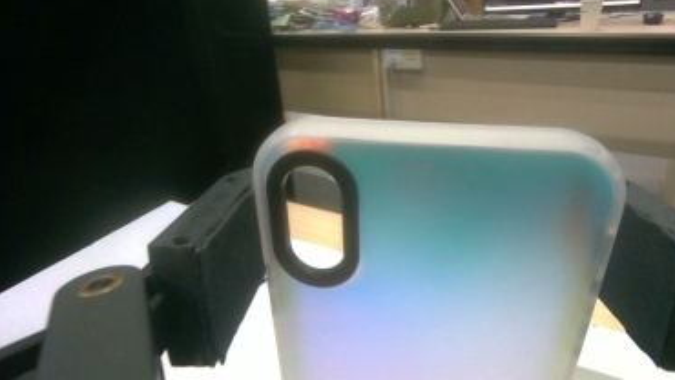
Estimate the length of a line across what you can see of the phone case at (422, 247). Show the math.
Actual size ~ 6.7 cm
Edges: (263, 247), (610, 247)
Size in pixels = 610 - 263 = 347 px
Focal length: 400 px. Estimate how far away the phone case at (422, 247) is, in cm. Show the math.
Depth = focal length * actual size / size in pixels = 400 * 6.7 / 347 = 7.7 cm
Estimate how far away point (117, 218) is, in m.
1.216
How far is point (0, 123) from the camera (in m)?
0.917
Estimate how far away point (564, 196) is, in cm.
7.1
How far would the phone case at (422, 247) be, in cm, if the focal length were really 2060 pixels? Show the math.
Depth = focal length * actual size / size in pixels = 2060 * 6.7 / 347 = 39.8 cm
